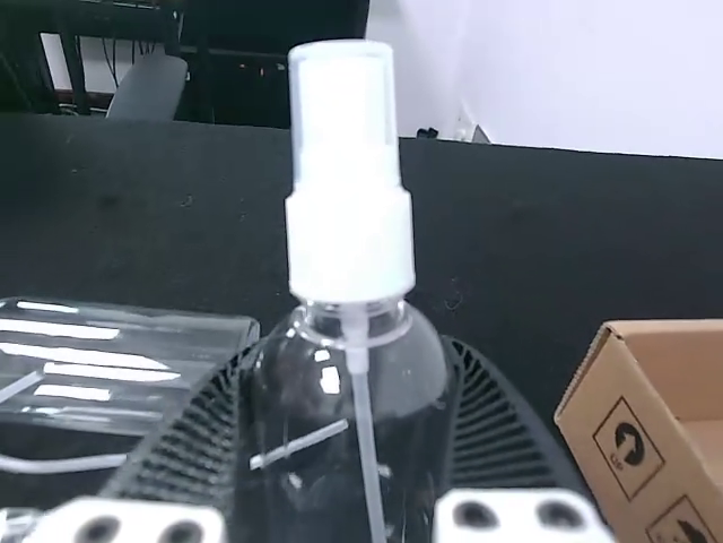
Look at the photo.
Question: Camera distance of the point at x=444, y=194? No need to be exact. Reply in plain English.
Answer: The point at x=444, y=194 appears at a camera distance of 27 cm.

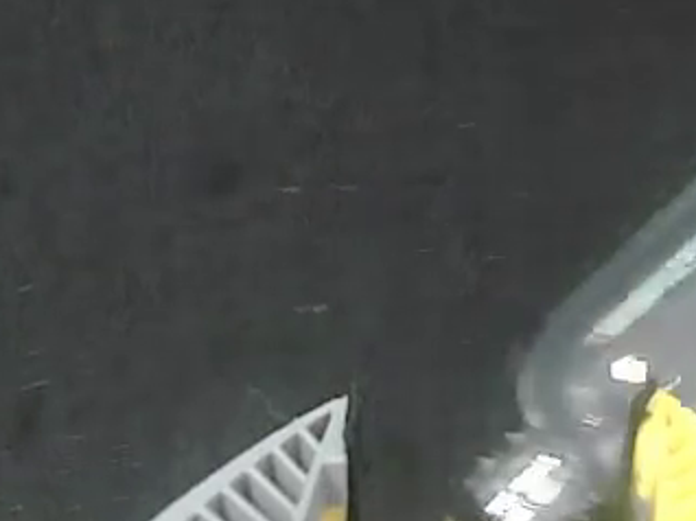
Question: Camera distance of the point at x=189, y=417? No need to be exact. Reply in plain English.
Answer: The point at x=189, y=417 appears at a camera distance of 20 cm.

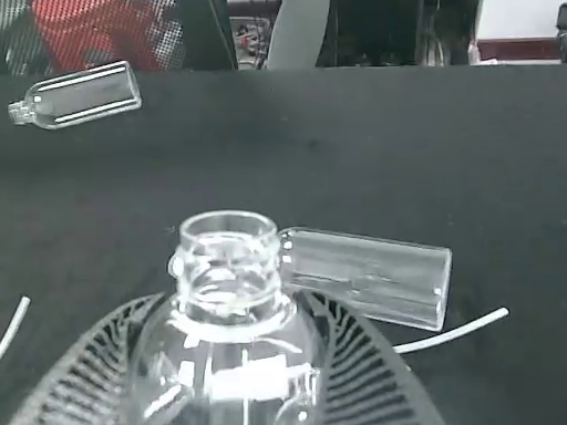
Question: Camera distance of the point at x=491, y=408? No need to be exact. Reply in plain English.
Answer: The point at x=491, y=408 appears at a camera distance of 22 cm.

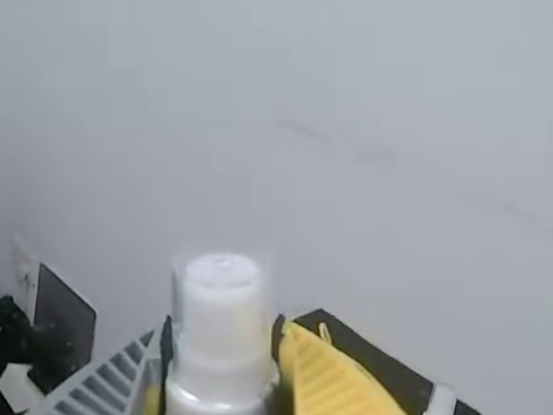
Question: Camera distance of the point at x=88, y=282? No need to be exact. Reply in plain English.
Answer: The point at x=88, y=282 appears at a camera distance of 132 cm.

